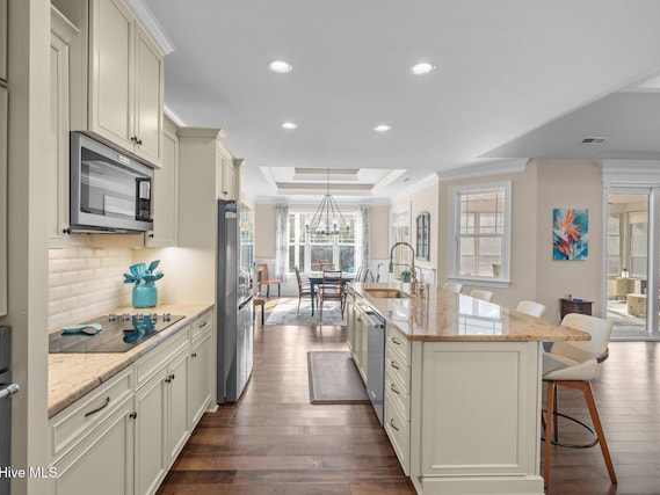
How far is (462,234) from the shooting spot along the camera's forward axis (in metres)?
5.75

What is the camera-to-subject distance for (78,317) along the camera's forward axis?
2145mm

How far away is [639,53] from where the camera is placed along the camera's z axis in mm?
2247

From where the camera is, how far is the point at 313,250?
956 centimetres

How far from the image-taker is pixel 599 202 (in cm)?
515

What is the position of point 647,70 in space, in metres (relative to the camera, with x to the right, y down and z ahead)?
(2.14, -1.20, 2.44)

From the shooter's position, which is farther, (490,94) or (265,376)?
(265,376)

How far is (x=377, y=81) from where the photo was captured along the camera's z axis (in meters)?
2.66

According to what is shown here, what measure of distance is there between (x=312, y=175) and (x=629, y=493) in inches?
265

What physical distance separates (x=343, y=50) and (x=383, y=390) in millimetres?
2269

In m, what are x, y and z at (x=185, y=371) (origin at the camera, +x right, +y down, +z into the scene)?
(-0.91, 0.78, 2.21)

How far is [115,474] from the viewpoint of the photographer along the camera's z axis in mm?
1407

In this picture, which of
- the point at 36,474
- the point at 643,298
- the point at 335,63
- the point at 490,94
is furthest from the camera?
the point at 643,298

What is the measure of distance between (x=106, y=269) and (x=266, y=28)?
6.19ft

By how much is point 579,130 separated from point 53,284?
4911 millimetres

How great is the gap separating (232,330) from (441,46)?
2.54 metres

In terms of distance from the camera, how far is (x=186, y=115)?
10.9ft

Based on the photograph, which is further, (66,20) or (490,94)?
(490,94)

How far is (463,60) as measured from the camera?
2351mm

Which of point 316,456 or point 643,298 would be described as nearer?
point 316,456

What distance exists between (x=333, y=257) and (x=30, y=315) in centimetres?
872

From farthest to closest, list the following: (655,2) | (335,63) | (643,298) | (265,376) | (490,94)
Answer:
(643,298) > (265,376) > (490,94) > (335,63) > (655,2)

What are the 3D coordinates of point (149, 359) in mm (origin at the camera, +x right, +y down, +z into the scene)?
(-875, 544, 1701)
